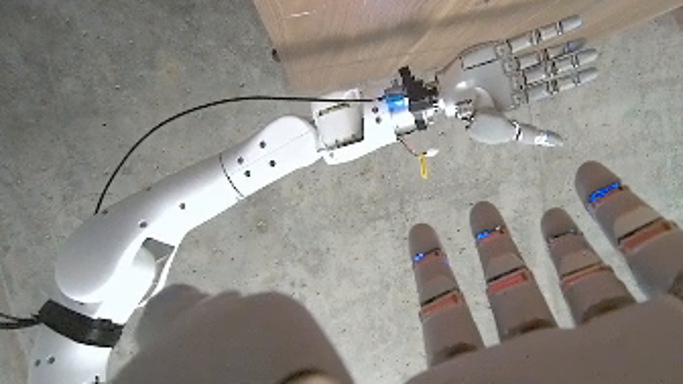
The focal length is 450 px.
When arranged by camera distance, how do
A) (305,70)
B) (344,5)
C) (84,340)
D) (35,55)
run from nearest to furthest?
(344,5)
(84,340)
(305,70)
(35,55)

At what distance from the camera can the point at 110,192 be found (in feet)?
3.440

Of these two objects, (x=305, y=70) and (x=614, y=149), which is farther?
(x=614, y=149)

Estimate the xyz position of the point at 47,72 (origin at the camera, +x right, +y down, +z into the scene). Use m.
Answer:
(-0.571, -0.216, 1.024)

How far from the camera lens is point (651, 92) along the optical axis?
103.3 cm

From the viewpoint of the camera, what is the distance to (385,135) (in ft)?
1.959

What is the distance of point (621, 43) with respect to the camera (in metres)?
1.025

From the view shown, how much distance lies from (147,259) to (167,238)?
0.100ft

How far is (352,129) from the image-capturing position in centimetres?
59.2

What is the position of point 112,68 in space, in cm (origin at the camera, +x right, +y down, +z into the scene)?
(-45.4, -23.0, 102.7)

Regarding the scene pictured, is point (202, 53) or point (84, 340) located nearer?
point (84, 340)

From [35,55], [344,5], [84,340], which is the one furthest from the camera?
[35,55]

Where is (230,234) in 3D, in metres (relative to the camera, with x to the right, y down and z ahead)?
(-0.235, 0.090, 1.053)

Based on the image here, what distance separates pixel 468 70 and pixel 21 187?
3.093 feet

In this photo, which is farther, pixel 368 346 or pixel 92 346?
pixel 368 346

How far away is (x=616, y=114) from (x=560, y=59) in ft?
2.084

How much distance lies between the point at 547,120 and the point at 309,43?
685mm

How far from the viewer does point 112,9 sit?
1.015 metres

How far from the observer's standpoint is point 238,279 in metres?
1.058

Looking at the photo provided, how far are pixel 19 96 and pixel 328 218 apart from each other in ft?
2.117

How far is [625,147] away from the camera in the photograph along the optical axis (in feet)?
3.417

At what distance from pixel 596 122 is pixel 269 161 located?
856 millimetres

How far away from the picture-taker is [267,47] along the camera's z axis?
103.2cm
